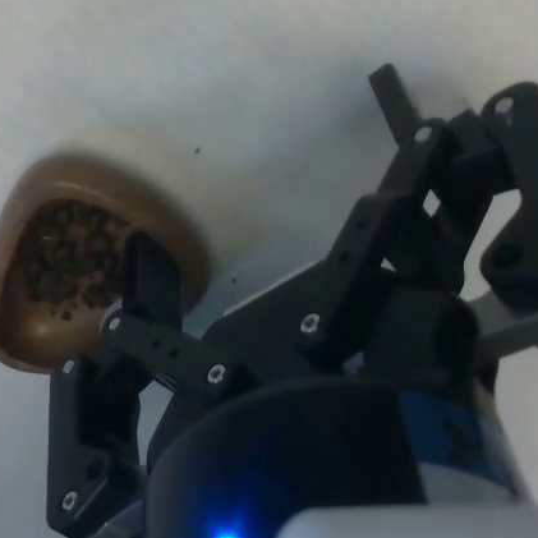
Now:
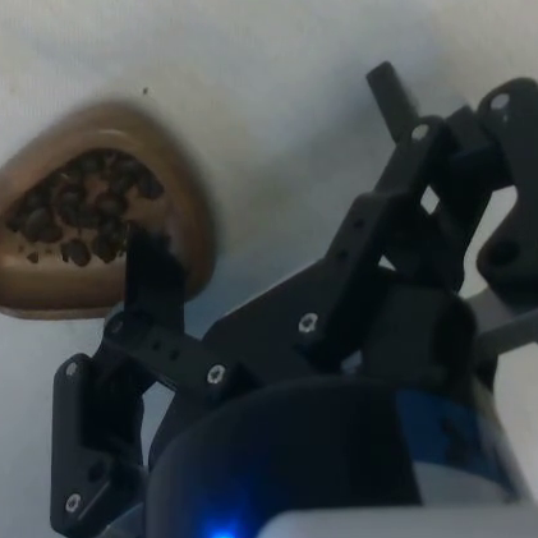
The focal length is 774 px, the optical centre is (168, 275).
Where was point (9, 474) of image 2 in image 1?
[39, 498]
